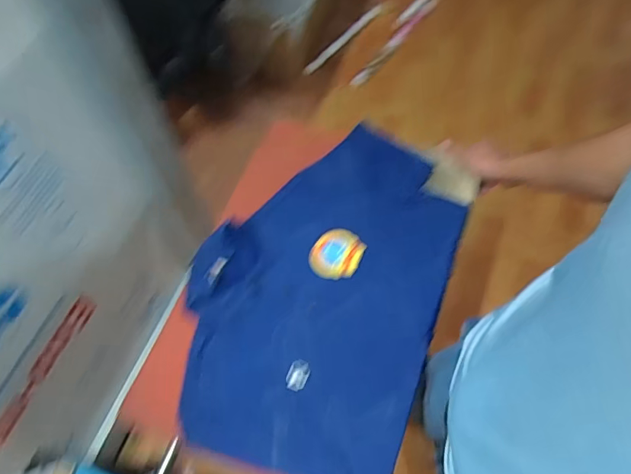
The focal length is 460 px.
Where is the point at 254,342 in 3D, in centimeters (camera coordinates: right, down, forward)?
(-9.4, 16.2, 69.4)

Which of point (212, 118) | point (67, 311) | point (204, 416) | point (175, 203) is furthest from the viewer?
point (212, 118)

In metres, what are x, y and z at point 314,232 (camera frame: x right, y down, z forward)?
(-0.002, -0.007, 0.768)

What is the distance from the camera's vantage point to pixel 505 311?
0.442m

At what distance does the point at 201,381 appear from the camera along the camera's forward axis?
2.149 feet

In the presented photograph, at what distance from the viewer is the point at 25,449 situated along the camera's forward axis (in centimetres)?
109.0

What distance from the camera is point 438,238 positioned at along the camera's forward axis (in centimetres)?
75.8

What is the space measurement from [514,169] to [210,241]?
1.586 feet

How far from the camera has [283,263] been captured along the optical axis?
0.752 metres

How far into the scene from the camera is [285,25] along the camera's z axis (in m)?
1.698

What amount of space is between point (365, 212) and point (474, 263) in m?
0.938

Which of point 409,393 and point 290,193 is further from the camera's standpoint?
point 290,193

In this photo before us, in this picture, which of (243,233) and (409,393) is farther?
(243,233)

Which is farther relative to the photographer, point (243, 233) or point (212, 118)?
point (212, 118)

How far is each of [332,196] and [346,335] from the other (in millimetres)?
241

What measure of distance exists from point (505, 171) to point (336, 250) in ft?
0.935

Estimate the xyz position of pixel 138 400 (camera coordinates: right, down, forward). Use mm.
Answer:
(-417, 385, 1050)

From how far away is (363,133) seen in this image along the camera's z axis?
2.708 ft

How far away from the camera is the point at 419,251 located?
29.60 inches

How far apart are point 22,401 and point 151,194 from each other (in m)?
0.514

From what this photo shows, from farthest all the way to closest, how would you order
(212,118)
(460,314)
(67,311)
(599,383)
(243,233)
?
(212,118) → (460,314) → (67,311) → (243,233) → (599,383)

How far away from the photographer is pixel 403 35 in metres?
1.998

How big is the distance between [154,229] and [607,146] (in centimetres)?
96.6
